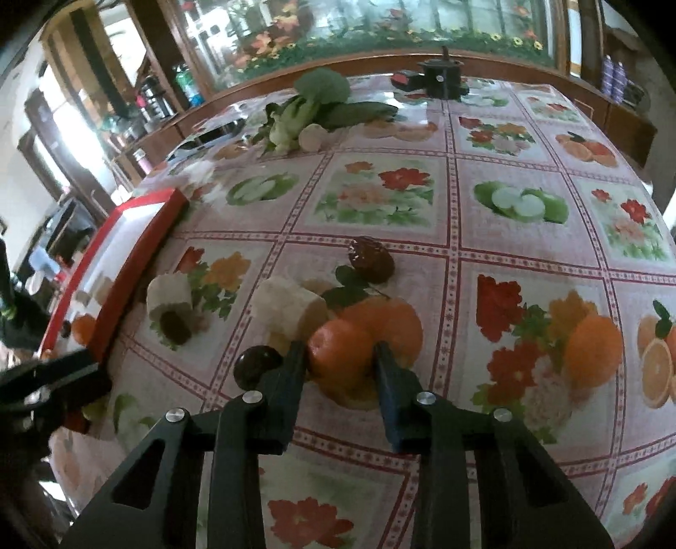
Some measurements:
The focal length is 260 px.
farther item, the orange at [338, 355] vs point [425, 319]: point [425, 319]
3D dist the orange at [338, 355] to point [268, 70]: 138 cm
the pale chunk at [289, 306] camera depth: 13 cm
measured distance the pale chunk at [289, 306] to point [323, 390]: 5 cm
